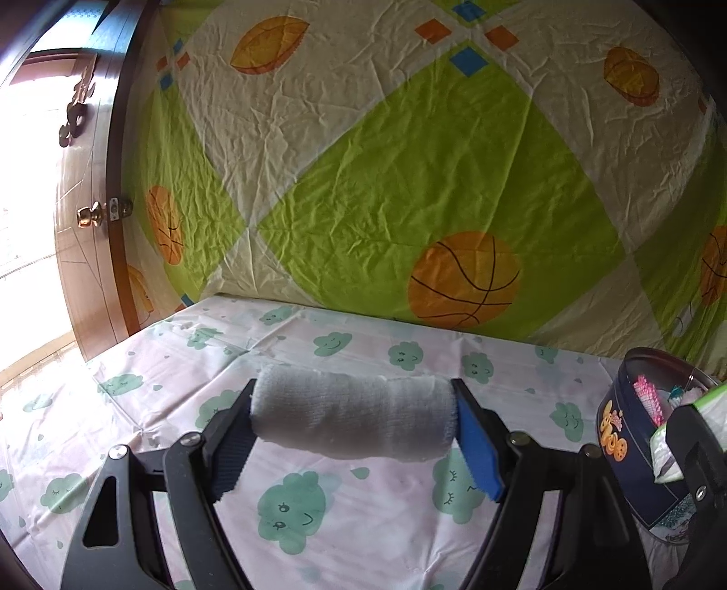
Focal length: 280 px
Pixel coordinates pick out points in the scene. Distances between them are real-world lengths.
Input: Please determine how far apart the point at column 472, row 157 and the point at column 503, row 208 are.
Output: 2.8 inches.
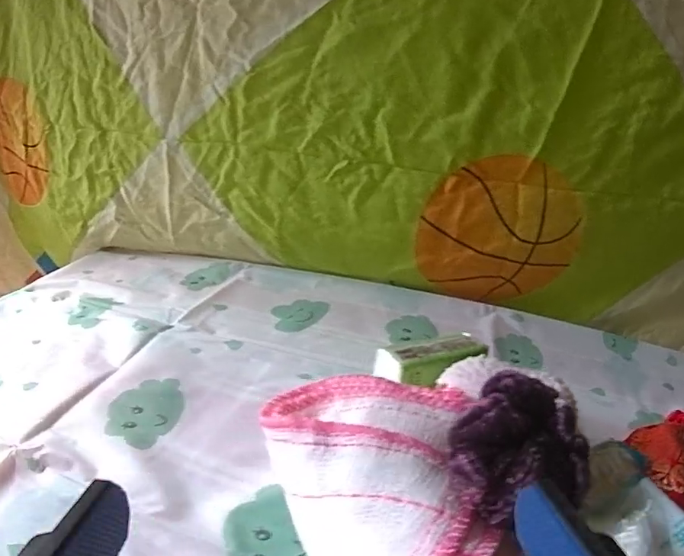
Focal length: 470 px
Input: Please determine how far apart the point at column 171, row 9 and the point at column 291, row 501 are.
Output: 17.0 inches.
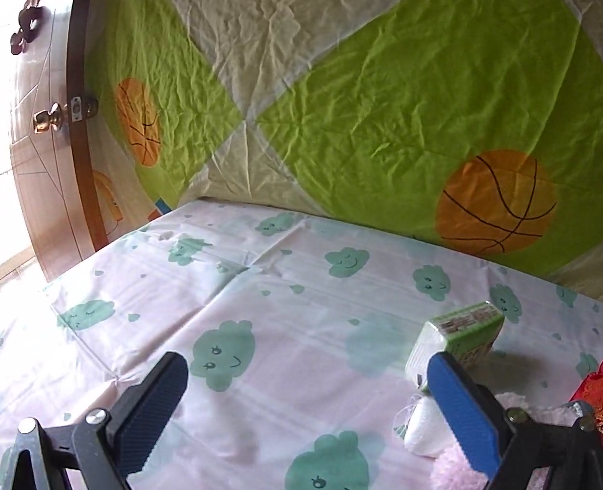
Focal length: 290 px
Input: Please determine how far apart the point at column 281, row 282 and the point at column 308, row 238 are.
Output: 4.0 inches.
